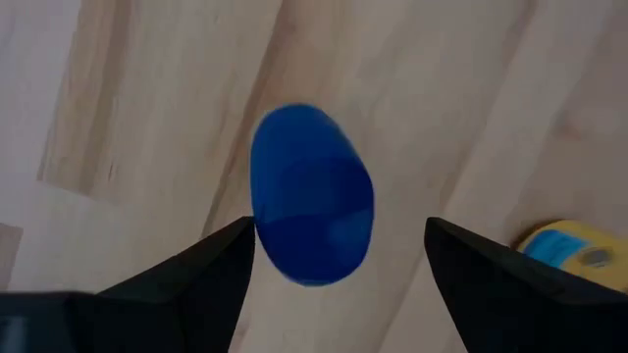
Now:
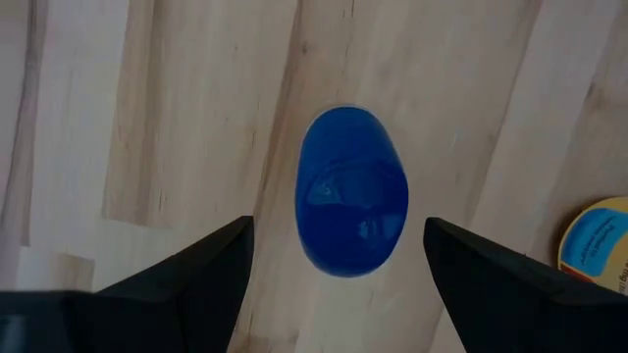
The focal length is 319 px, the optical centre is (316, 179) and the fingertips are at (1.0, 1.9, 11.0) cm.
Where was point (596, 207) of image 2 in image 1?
[549, 228]
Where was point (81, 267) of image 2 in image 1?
[6, 236]
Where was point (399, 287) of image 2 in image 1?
[357, 289]
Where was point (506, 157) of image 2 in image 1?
[476, 171]
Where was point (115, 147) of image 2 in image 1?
[62, 104]
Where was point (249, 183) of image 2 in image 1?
[215, 165]
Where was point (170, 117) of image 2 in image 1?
[132, 81]
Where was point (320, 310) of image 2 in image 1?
[273, 306]
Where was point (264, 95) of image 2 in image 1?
[241, 72]
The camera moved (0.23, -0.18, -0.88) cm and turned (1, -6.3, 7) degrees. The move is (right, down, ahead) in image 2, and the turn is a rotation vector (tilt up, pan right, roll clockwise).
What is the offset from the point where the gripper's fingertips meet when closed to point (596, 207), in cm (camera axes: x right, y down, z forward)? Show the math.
Match in image 1: (549, 228)
Lens distortion: small
With the camera's turn undone = (549, 228) rotated by (-1, 6.3, -7) degrees = (614, 205)
Parallax in x = 614 - 596 = 18 px
Pixels from centre = 614 - 316 = 298 px
Depth = (focal length × move right - pixels from centre × move ahead) / parallax = (319 × 0.23 - 298 × (-0.88)) / 18 = (73.37 - (-262.24)) / 18 = 335.61 / 18 = 18.6 cm
Right of the camera ≈ 16.6 cm
Down from the camera ≈ 1.6 cm
From the fingertips = (right, down, depth) - fingertips = (16.6, 1.6, 18.6) - (1.0, 1.9, 11.0) = (15.6, -0.3, 7.6) cm
Would closing now pinch that exact spot? no
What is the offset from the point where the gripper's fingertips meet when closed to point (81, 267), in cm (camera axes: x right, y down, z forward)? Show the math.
Match in image 1: (6, 236)
Lens distortion: small
With the camera's turn undone = (6, 236) rotated by (-1, 6.3, -7) degrees = (75, 268)
Parallax in x = 75 - 81 = -6 px, too small to triangulate
Depth by eye ≈ 20.3 cm
Right of the camera = (x - centre x) × depth / focal length = (81 - 316) × 20.3 / 319 = -15.0 cm
Down from the camera = (y - centre y) × depth / focal length = (267 - 179) × 20.3 / 319 = 5.6 cm
From the fingertips = (right, down, depth) - fingertips = (-15.0, 5.6, 20.3) - (1.0, 1.9, 11.0) = (-16.0, 3.7, 9.3) cm
Would closing now pinch that exact spot? no
